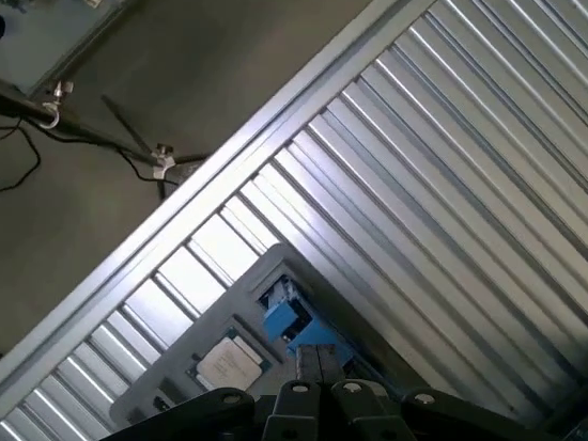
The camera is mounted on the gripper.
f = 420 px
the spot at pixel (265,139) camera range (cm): 35.6
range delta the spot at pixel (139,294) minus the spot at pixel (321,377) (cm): 22.9
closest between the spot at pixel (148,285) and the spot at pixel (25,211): spot at pixel (148,285)
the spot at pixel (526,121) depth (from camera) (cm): 36.4
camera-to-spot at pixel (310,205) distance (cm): 35.6
